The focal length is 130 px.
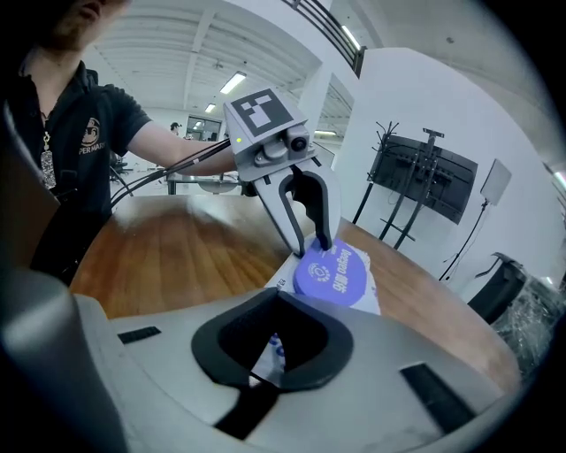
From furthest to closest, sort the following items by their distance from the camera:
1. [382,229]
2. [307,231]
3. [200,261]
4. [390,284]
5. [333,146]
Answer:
[333,146]
[382,229]
[307,231]
[390,284]
[200,261]

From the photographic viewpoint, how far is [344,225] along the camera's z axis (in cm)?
38.1

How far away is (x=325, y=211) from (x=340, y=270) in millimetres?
69

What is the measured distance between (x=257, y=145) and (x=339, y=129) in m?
4.703

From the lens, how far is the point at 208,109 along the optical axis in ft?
11.679

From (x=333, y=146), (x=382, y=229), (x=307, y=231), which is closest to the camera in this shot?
(x=307, y=231)

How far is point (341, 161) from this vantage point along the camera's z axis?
2.031m

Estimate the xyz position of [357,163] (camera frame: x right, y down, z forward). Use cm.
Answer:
(125.3, -95.9, 182.1)

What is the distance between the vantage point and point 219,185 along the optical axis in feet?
4.056

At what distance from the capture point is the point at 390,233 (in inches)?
58.60

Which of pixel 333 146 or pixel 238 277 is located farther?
pixel 333 146

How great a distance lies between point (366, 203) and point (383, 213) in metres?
0.287

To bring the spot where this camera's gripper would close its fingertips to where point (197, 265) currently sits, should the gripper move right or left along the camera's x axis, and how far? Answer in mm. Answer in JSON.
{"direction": "left", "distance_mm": 87}

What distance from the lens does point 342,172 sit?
2049 millimetres

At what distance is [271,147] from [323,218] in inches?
4.00

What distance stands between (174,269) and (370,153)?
240.0 centimetres

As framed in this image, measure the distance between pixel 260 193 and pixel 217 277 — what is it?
4.10 inches

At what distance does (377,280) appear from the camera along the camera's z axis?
185mm

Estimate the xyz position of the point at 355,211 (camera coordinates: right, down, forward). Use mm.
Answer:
(1222, -195, 1951)

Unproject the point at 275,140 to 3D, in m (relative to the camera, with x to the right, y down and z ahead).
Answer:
(-0.003, -0.096, 0.139)

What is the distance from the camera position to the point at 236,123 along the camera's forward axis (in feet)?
0.378

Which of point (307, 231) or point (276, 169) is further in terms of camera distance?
point (307, 231)

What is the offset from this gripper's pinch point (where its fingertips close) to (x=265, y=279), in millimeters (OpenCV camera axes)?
(-7, 12, 44)

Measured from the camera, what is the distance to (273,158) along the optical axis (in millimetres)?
140

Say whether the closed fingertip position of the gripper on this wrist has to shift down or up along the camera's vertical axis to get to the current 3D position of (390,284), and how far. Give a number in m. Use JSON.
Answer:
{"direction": "down", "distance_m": 0.051}

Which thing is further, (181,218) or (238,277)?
(181,218)

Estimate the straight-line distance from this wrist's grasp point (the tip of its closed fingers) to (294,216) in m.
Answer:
0.074
